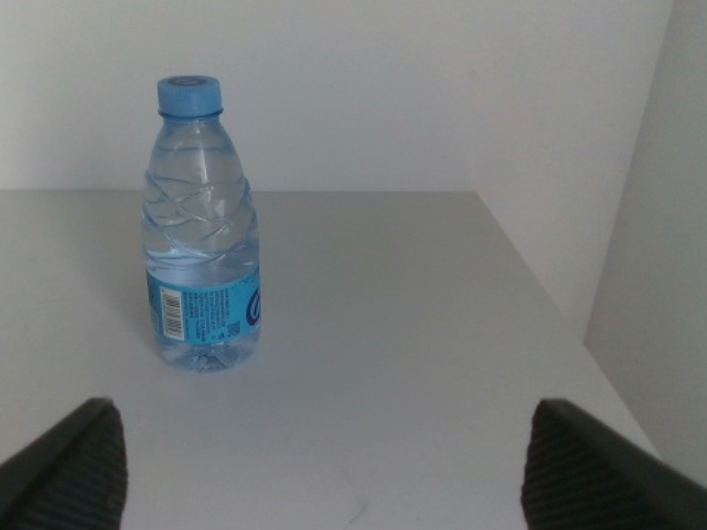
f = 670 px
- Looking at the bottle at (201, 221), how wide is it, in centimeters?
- 6 cm
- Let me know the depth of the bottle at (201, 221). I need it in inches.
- 14 in
